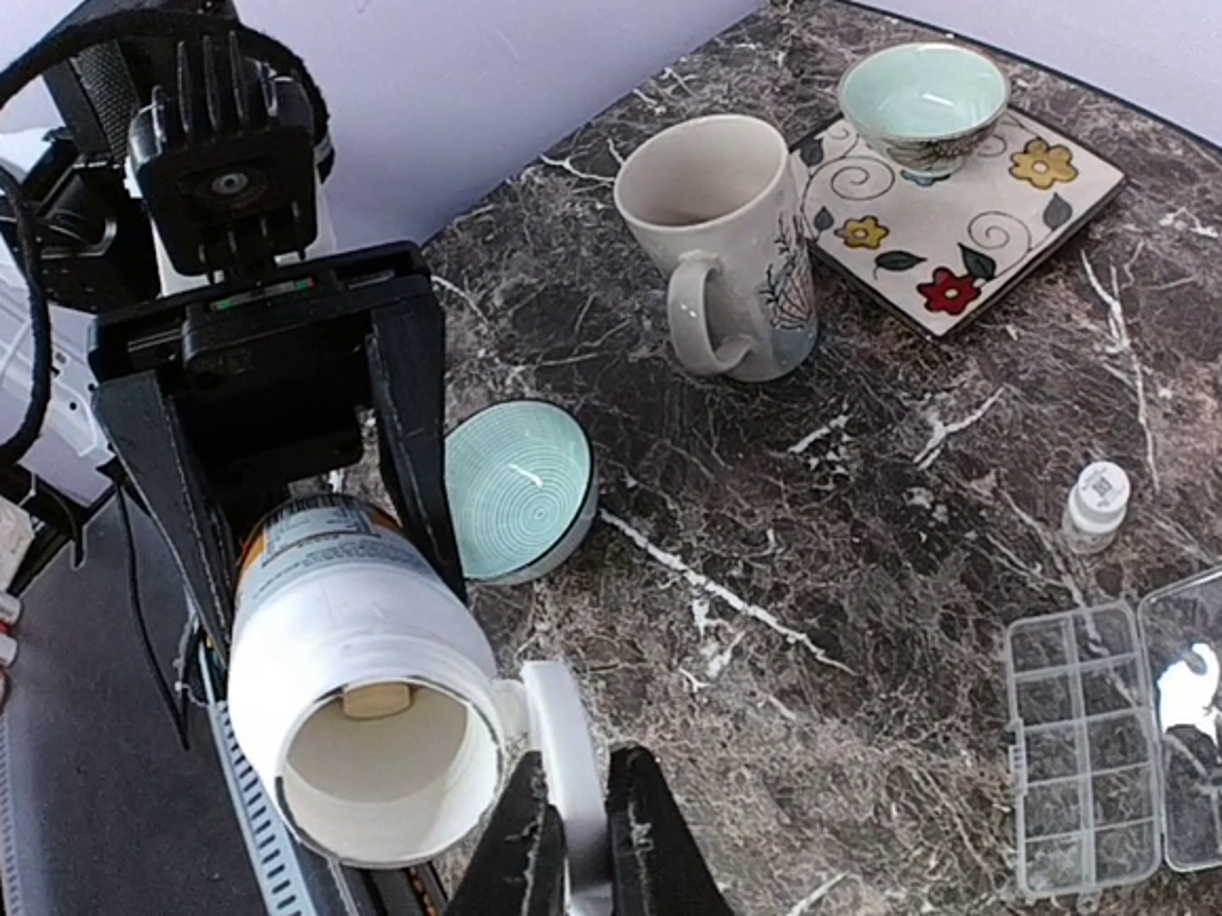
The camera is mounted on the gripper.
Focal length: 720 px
If a waterline drawn on the image rose steadily from its bottom edge, which of the cream mug or the small white-capped bottle at column 1098, row 499 would it reach last?
a. the small white-capped bottle b. the cream mug
-> b.
After a horizontal flip of the image, would the small white-capped bottle at column 1098, row 499 sit on the right side of the cream mug?
a. yes b. no
-> b.
Cropping in from just one edge, from which edge, top or bottom, would the cream mug survive longer than the small white-capped bottle at column 1098, row 499?
a. bottom b. top
-> a.
Photographed from the same distance, which would take up fewer pixels in the image, the small white-capped bottle at column 1098, row 499 or the cream mug?
a. the cream mug b. the small white-capped bottle
-> b.
If the small white-capped bottle at column 1098, row 499 tows the cream mug behind it, which way is the pair heading in the image, left or right?
a. left b. right
-> b.
Should a claim that the small white-capped bottle at column 1098, row 499 takes up less space than the cream mug be corrected?
a. no b. yes
-> a.
